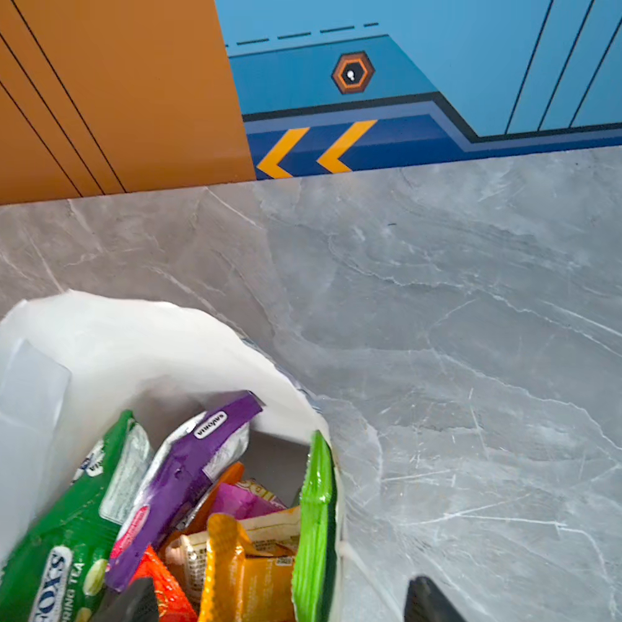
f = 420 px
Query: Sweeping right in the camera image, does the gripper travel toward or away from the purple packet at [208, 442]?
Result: Away from.
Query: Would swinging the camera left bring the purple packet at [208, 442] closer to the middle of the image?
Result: Yes.
